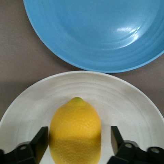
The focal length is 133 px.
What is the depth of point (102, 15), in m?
0.159
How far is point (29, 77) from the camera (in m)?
0.180
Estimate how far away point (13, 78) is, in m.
0.182
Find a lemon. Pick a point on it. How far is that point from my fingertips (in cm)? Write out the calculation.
Where the fingertips would meet: at (79, 130), depth ≈ 16.4 cm
Lemon: at (75, 133), depth ≈ 13.3 cm
Ahead = object depth - fingertip depth = 13.3 - 16.4 = -3.1 cm
Right of the fingertips ≈ -0.2 cm
Down from the fingertips ≈ -0.8 cm
Total distance = sqrt(ahead^2 + right^2 + down^2) = sqrt((-3.1)^2 + (-0.2)^2 + (-0.8)^2) = 3.2 cm
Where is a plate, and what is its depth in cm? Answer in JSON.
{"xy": [132, 102], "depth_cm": 16.2}
